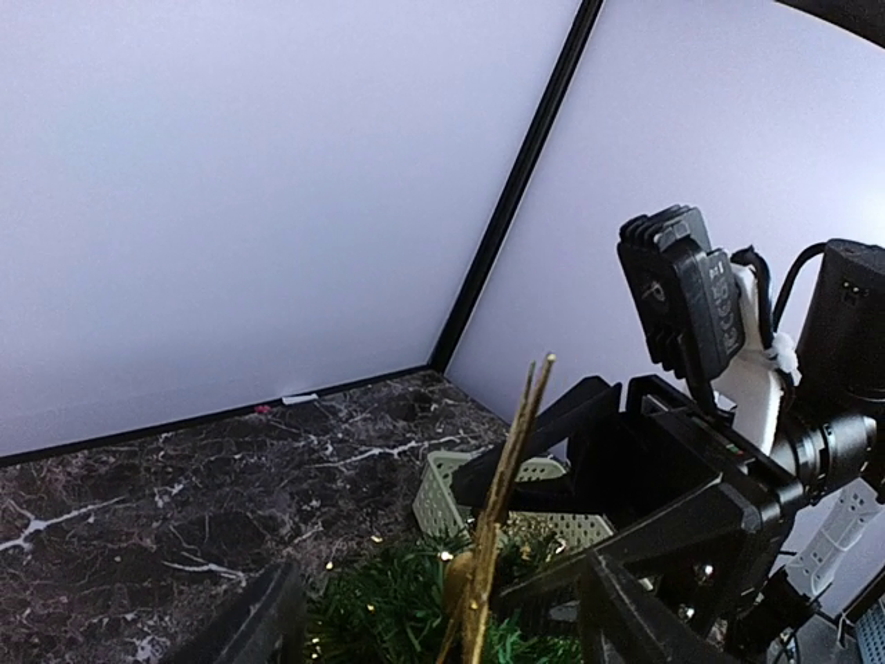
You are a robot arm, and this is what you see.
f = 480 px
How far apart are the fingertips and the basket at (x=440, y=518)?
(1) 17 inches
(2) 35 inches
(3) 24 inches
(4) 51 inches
1
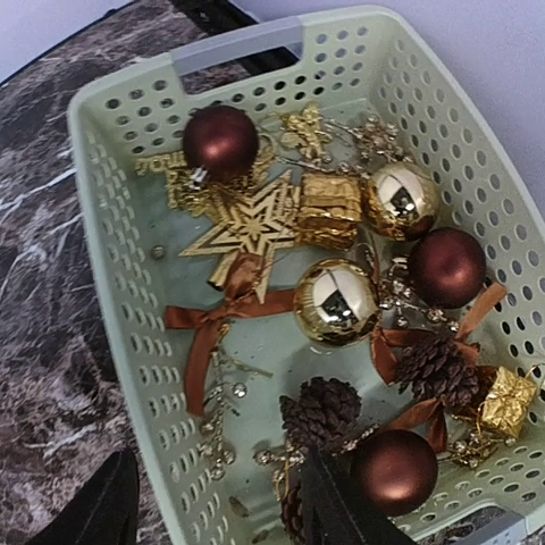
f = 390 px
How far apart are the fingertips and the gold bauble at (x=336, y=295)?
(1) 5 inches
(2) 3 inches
1
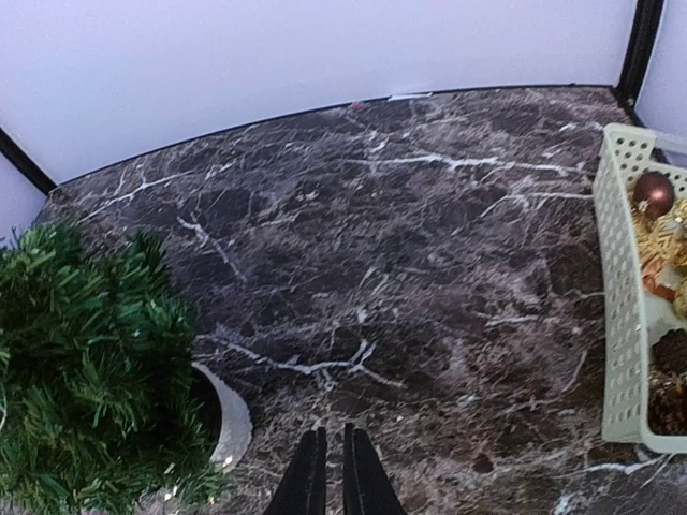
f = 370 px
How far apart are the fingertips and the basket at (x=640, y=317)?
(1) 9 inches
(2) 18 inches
1
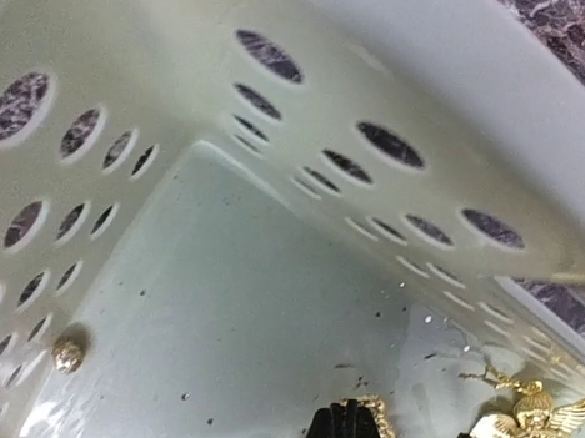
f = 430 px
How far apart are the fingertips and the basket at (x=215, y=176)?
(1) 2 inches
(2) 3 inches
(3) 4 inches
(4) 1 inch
2
